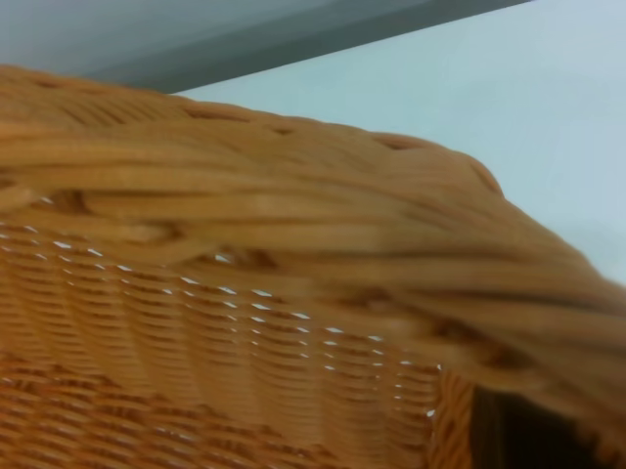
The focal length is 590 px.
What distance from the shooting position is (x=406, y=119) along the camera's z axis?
1.714ft

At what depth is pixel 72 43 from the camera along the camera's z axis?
0.548 meters

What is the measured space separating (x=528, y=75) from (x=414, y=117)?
101 mm

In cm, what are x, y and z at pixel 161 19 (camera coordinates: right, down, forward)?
(-13.1, -19.8, 53.8)

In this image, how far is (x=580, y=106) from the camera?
0.499 meters

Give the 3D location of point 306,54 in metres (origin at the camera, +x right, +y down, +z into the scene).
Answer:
(-0.001, -0.176, 0.567)

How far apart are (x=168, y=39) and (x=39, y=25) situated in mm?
111

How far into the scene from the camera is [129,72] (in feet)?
1.947

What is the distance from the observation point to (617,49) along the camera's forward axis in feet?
1.639

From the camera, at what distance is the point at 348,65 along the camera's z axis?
538mm

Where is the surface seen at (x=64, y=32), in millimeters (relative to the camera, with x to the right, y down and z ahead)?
(-219, -186, 540)

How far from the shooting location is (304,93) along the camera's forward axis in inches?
21.34

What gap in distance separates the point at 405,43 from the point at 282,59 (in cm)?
11.8

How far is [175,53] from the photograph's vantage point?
57.6 cm

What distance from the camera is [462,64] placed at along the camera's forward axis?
0.520 metres

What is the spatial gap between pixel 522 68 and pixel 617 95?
79 mm

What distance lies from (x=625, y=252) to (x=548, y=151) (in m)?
0.101
